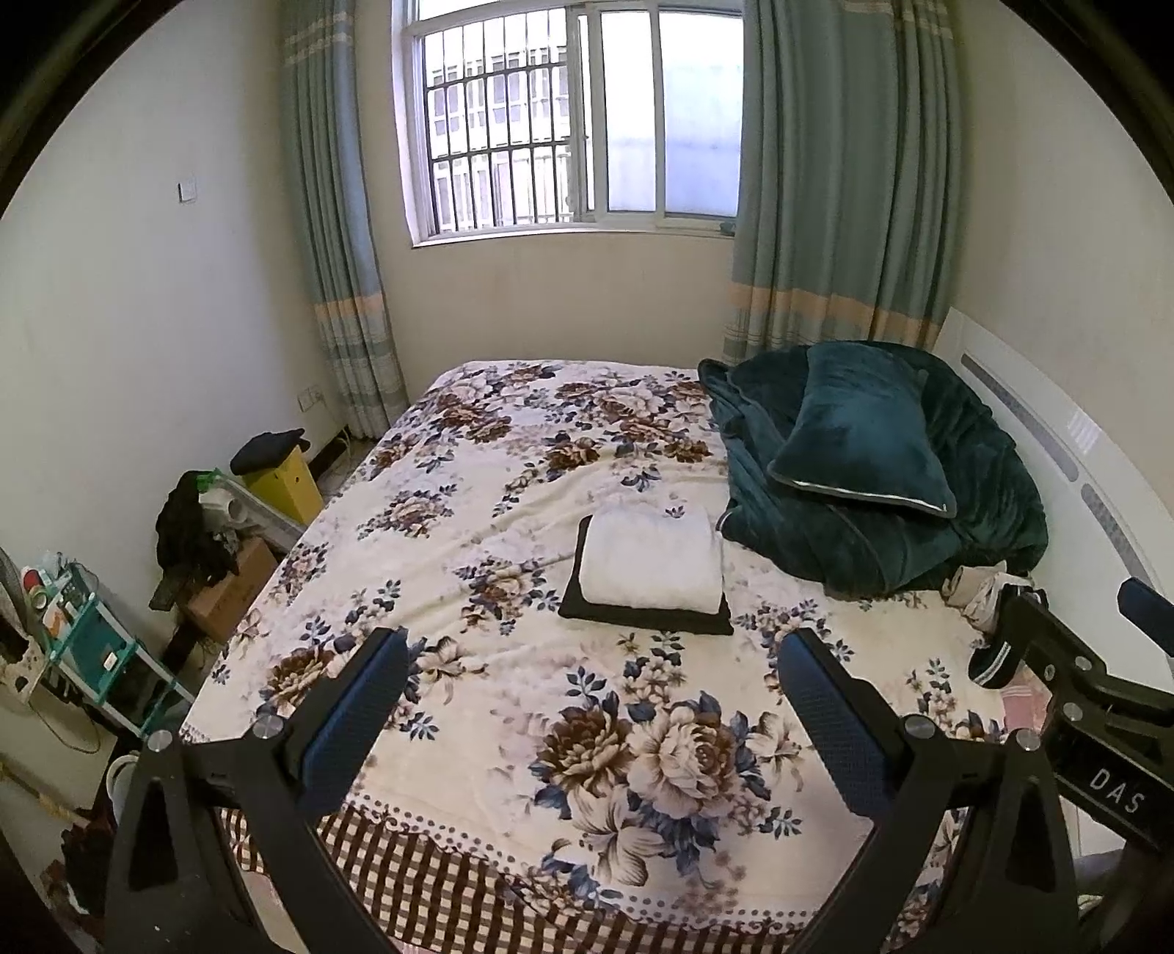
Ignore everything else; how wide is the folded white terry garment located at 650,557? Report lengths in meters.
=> 0.249 m
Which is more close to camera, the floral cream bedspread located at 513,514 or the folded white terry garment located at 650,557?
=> The folded white terry garment
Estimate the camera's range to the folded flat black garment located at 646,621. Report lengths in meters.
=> 0.759 m
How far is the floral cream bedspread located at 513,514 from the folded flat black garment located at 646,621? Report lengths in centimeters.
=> 39.2 cm
